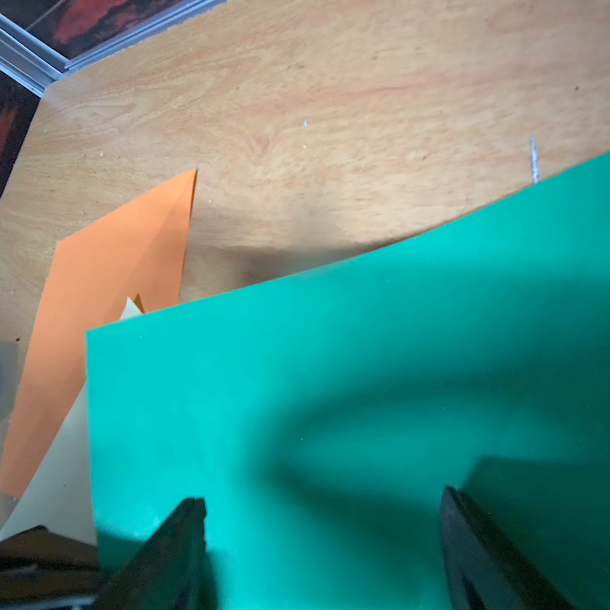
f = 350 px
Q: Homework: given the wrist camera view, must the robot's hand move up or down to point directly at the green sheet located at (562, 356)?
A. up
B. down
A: A
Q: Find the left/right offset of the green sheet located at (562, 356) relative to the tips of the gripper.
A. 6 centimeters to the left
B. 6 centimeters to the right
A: B
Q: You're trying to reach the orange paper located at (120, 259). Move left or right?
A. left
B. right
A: A
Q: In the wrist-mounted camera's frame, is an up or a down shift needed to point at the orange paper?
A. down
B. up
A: B
